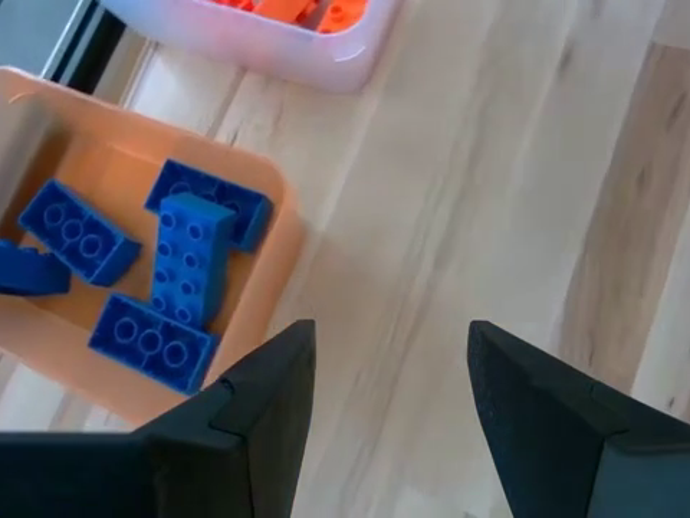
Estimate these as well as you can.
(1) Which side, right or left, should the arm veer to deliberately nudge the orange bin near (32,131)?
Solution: Left.
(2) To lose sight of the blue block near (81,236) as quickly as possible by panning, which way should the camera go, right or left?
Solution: Right.
